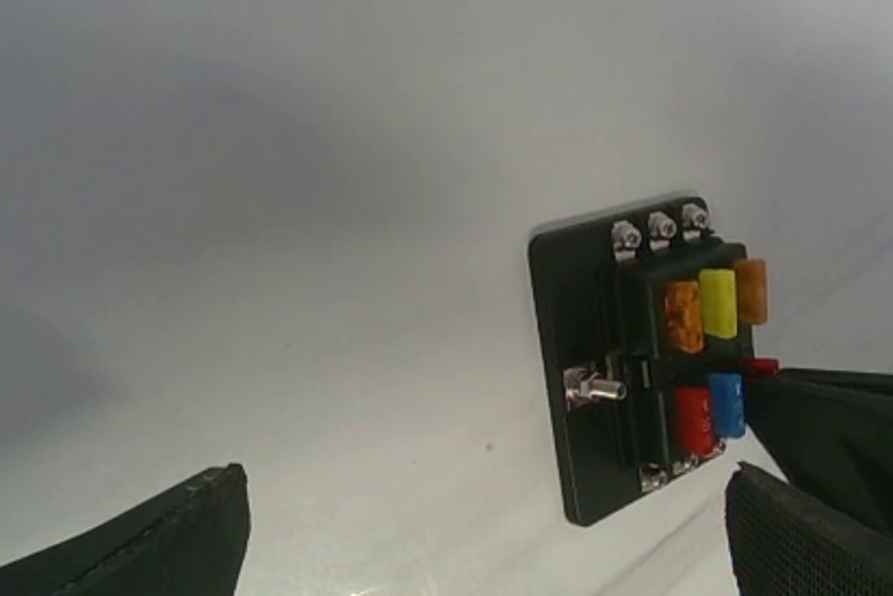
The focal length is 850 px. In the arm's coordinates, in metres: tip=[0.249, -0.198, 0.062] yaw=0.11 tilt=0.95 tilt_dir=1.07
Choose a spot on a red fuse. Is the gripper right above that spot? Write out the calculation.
Red fuse: pixel (694, 402)
Spot straight below the gripper: (324, 432)
Offset right in the picture ≈ 0.092 m
Offset up in the picture ≈ 0.000 m
Picture right, in the arm's axes = (cos(yaw), sin(yaw)) = (cos(0.11), sin(0.11)) = (0.994, 0.110)
Picture up, in the arm's axes = (-sin(yaw), cos(yaw)) = (-0.110, 0.994)
Move = offset right × picture right + offset up × picture up = 0.092 × (0.994, 0.110) + 0.000 × (-0.110, 0.994) = (0.091, 0.010) m
New position = tip + move = (0.249, -0.198) + (0.091, 0.010) = (0.340, -0.188) m
Distance to move = √(0.091² + 0.010²) = 0.092 m
Lined up (within 0.02 m)? 0.092 ≥ 0.02, so no
